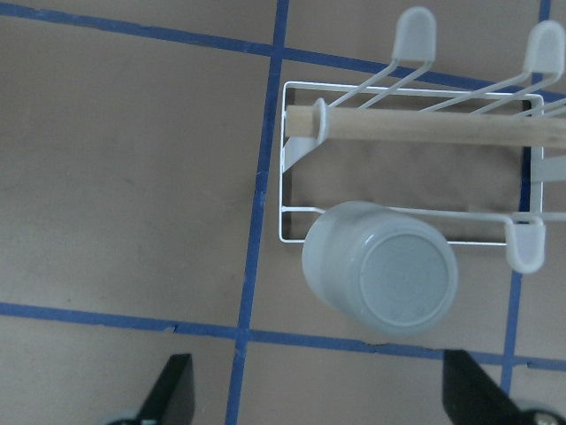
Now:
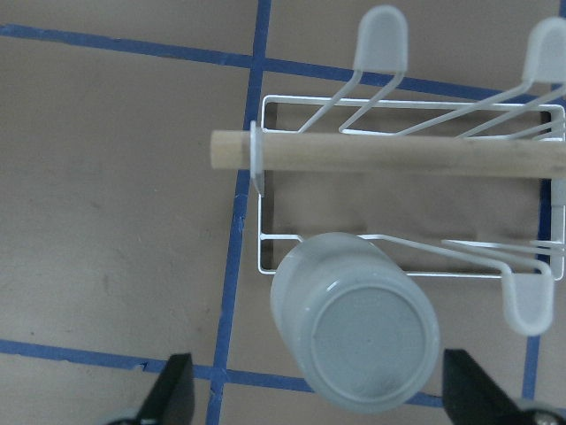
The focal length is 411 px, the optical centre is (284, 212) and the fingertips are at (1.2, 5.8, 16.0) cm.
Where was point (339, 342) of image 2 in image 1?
[382, 279]
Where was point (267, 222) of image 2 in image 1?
[287, 196]
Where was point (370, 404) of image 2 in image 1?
[405, 327]
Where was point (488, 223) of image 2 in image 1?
[477, 197]
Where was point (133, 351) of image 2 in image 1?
[164, 315]
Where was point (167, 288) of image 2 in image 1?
[195, 256]
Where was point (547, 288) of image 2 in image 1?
[540, 235]
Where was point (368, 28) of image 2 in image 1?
[405, 25]
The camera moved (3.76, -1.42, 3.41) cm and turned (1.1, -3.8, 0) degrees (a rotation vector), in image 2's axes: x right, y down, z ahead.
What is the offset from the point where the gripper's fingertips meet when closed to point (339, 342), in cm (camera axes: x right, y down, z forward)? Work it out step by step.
Same point in image 1: (382, 279)
Lens distortion: small
With the camera's turn undone = (382, 279) rotated by (-1.1, 3.8, 0) degrees = (412, 288)
Shift in x = 412 - 339 = 73 px
Pixels from centre = 412 - 284 = 128 px
Depth = (focal length · move right - pixels from centre · move ahead) / shift = (411 · 3.76 - 128 · 3.41) / 73 = (1545.36 - 436.48) / 73 = 1108.88 / 73 = 15.2 cm
Right of the camera = (x - centre x) · depth / focal length = (339 - 284) · 15.2 / 411 = 2.0 cm
Down from the camera = (y - centre y) · depth / focal length = (342 - 212) · 15.2 / 411 = 4.8 cm
From the fingertips = (right, down, depth) - fingertips = (2.0, 4.8, 15.2) - (1.2, 5.8, 16.0) = (0.8, -1.0, -0.8) cm
Would closing now pinch that exact spot? maybe
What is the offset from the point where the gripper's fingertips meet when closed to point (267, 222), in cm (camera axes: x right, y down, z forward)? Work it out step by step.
Same point in image 1: (287, 196)
Lens distortion: small
With the camera's turn undone = (287, 196) rotated by (-1.1, 3.8, 0) degrees = (314, 204)
Shift in x = 314 - 267 = 47 px
Pixels from centre = 314 - 284 = 30 px
Depth = (focal length · move right - pixels from centre · move ahead) / shift = (411 · 3.76 - 30 · 3.41) / 47 = (1545.36 - 102.3) / 47 = 1443.06 / 47 = 30.7 cm
Right of the camera = (x - centre x) · depth / focal length = (267 - 284) · 30.7 / 411 = -1.3 cm
Down from the camera = (y - centre y) · depth / focal length = (222 - 212) · 30.7 / 411 = 0.7 cm
From the fingertips = (right, down, depth) - fingertips = (-1.3, 0.7, 30.7) - (1.2, 5.8, 16.0) = (-2.5, -5.1, 14.7) cm
Would closing now pinch that exact spot? no
